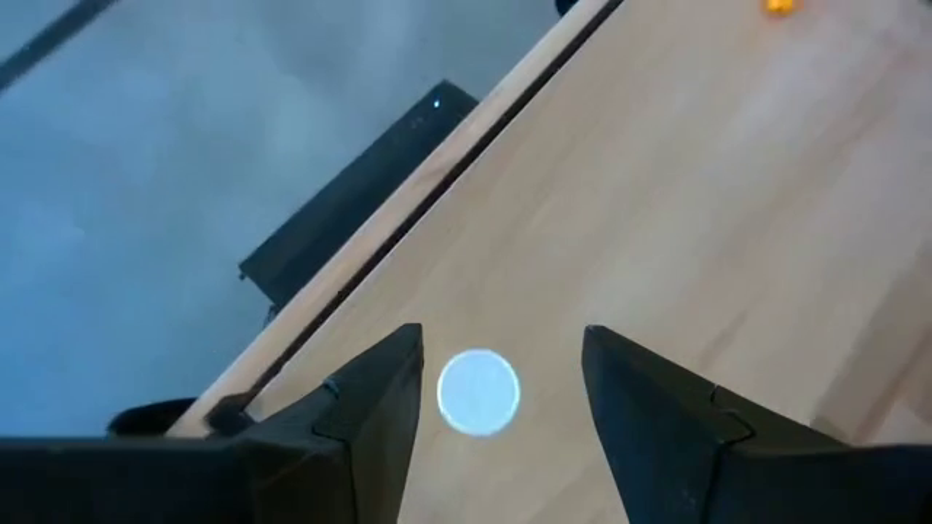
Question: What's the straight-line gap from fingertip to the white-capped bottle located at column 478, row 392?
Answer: 46 mm

